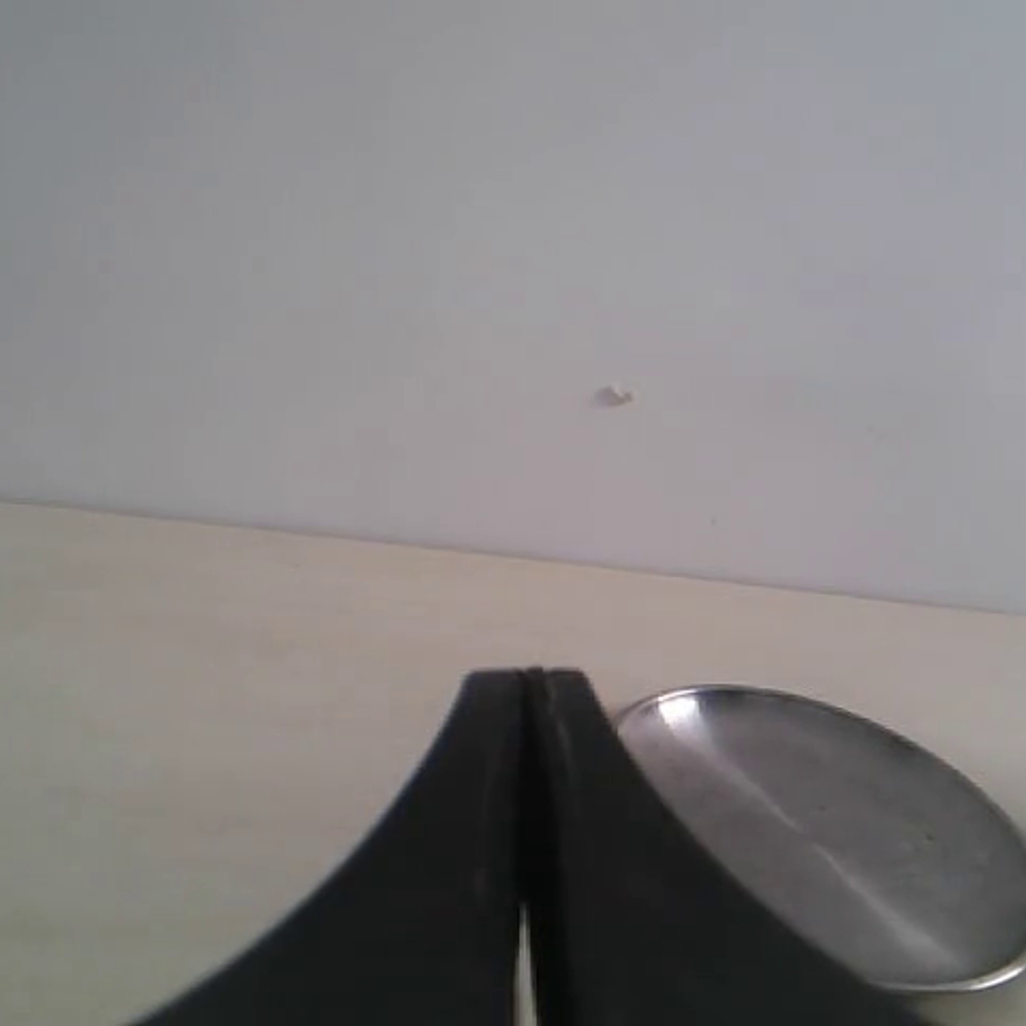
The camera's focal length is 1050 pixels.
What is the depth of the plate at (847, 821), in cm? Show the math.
True size ≈ 19.7 cm
Edge pixels: (662, 694), (1025, 958)
Size in pixels = √((1025 − 662)² + (958 − 694)²) = 449 px
Depth = focal length × true size / size in pixels = 1050 × 19.7 / 449 = 46.1 cm
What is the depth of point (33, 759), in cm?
45.4
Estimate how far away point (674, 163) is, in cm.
65.1
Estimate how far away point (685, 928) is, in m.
0.069
